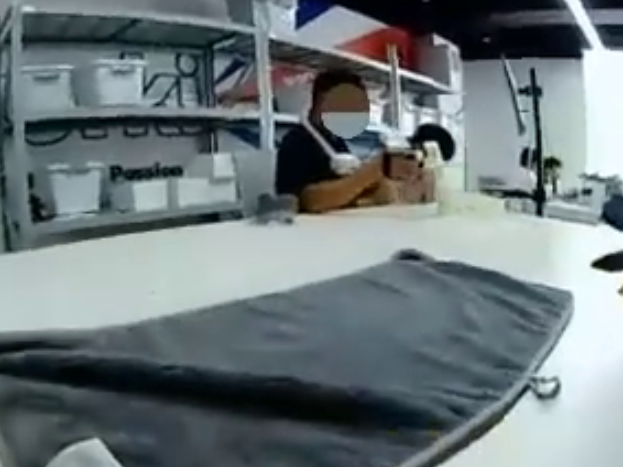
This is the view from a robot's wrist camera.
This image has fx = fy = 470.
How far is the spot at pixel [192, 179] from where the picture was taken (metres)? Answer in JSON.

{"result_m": 2.84}

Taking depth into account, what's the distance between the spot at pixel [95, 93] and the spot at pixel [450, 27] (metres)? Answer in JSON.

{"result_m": 5.05}

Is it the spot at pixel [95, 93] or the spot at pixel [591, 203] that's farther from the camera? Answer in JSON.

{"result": "spot at pixel [591, 203]"}

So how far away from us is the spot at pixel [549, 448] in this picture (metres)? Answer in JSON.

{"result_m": 0.27}

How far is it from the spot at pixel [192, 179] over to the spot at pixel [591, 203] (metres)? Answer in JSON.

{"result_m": 3.11}

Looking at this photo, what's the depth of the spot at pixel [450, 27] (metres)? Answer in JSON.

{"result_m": 5.67}

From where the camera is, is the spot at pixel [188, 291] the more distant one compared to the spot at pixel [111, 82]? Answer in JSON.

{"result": false}

